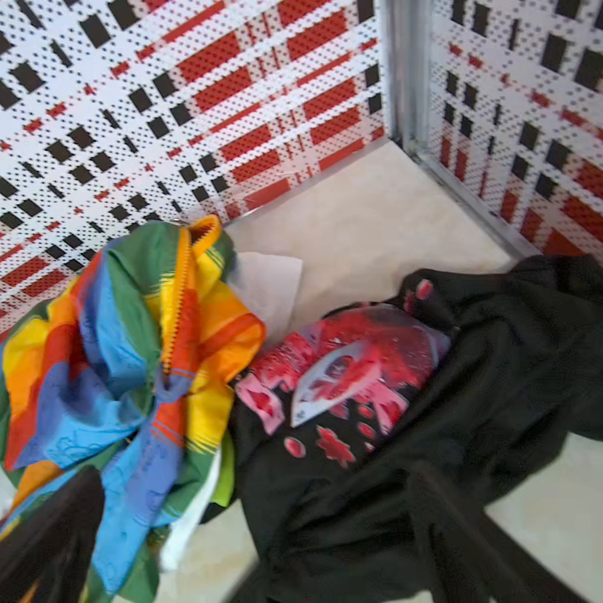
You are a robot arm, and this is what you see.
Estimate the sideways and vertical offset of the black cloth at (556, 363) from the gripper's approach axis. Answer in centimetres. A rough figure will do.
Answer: Right 21 centimetres; down 6 centimetres.
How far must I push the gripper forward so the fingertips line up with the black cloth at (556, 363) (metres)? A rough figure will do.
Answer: Around 0.12 metres.
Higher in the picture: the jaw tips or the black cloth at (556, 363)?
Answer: The black cloth at (556, 363).
